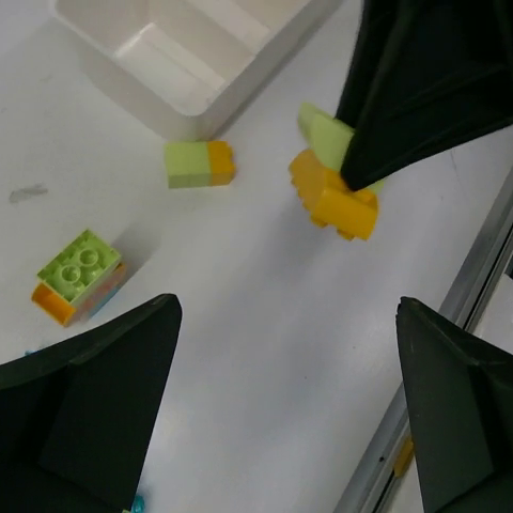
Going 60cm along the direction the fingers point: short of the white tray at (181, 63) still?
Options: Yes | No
No
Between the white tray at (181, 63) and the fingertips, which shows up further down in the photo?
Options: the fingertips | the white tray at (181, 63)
the fingertips
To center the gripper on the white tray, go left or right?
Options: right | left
left
